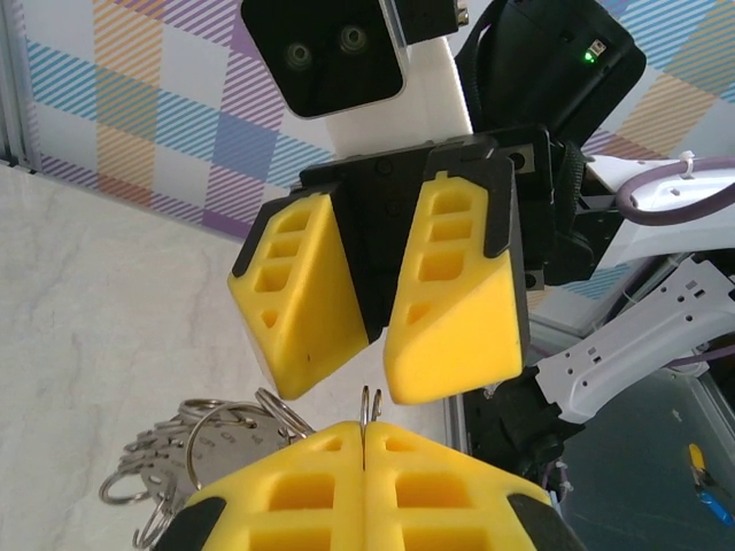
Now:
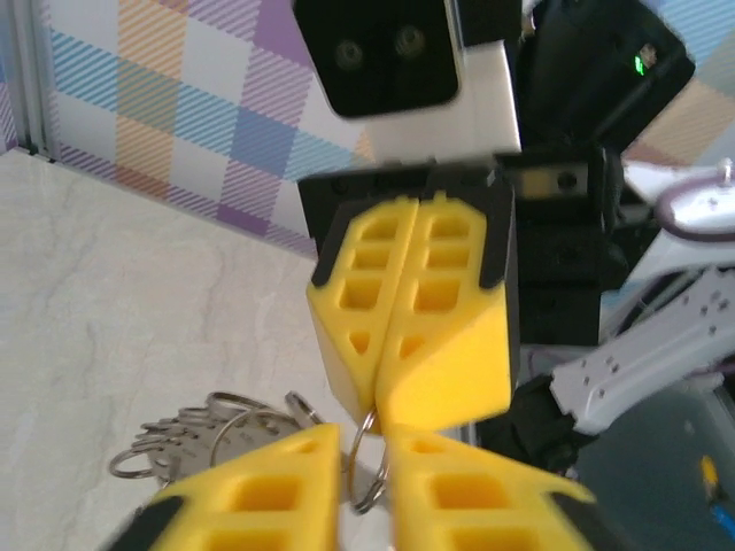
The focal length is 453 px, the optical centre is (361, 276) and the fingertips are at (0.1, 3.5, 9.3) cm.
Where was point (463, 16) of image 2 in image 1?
[401, 14]
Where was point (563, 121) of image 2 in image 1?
[521, 110]
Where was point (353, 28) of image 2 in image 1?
[298, 30]
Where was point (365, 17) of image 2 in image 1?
[312, 21]
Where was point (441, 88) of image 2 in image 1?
[388, 83]
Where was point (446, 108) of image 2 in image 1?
[397, 101]
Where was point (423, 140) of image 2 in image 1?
[380, 133]
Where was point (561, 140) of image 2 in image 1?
[511, 125]
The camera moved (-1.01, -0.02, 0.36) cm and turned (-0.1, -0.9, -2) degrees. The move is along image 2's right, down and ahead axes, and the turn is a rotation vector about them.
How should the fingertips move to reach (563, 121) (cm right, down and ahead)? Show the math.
Match in image 1: (521, 110)
Lens distortion: small
With the camera's turn undone = (521, 110) rotated by (0.1, 0.9, 2) degrees = (535, 114)
Parallax in x = 535 − 563 = -28 px
Pixels from centre = 535 − 361 = 174 px
Depth = (focal length × move right − pixels from centre × move ahead) / parallax = (453 × (-1.01) − 174 × 0.36) / (-28) = (-457.53 − 62.64) / (-28) = -520.17 / (-28) = 18.6 cm
Right of the camera ≈ 8.4 cm
Down from the camera ≈ -6.5 cm
Offset = (right, down, depth) − fingertips = (8.4, -6.5, 18.6) − (0.1, 3.5, 9.3) = (8.3, -10.0, 9.3) cm
Between the fingers? no
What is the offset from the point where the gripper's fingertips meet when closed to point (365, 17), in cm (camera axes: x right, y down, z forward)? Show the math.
Match in image 1: (312, 21)
Lens distortion: small
With the camera's turn undone = (312, 21) rotated by (0.1, 0.9, 2) degrees = (328, 19)
Parallax in x = 328 − 365 = -37 px
Pixels from centre = 328 − 361 = -33 px
Depth = (focal length × move right − pixels from centre × move ahead) / parallax = (453 × (-1.01) − (-33) × 0.36) / (-37) = (-457.53 − (-11.88)) / (-37) = -445.65 / (-37) = 12.0 cm
Right of the camera = (x − centre x) × depth / focal length = (365 − 361) × 12.0 / 453 = 0.1 cm
Down from the camera = (y − centre y) × depth / focal length = (17 − 276) × 12.0 / 453 = -6.9 cm
Offset = (right, down, depth) − fingertips = (0.1, -6.9, 12.0) − (0.1, 3.5, 9.3) = (0.0, -10.4, 2.7) cm
Between the fingers? no
